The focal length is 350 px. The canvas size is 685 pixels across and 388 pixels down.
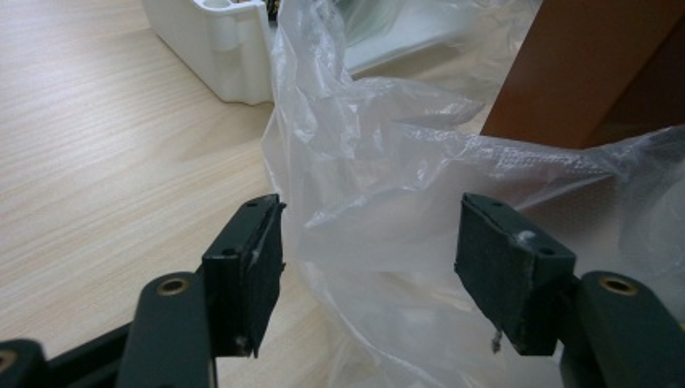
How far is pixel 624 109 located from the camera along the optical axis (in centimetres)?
10.5

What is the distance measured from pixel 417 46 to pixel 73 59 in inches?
11.42

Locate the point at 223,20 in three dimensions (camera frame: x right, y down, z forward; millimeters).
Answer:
(-67, -100, 200)

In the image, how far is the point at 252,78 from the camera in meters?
0.243

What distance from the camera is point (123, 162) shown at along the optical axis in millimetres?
221

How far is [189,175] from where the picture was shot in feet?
0.719

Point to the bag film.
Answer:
[388,225]

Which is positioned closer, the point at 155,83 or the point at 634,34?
the point at 634,34

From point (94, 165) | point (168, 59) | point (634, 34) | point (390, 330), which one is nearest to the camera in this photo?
point (634, 34)

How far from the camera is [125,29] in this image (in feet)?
1.096

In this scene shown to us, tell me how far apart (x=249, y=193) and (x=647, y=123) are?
0.613 feet

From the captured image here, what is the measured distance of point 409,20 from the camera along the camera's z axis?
0.962 ft

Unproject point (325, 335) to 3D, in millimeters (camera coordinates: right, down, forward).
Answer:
(-7, 66, 162)

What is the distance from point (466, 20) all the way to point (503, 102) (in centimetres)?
18.2

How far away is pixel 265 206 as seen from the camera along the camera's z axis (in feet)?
0.310

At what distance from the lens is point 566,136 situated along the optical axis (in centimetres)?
11.9

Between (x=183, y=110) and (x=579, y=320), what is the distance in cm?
27.0

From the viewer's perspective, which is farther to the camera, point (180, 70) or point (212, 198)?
point (180, 70)
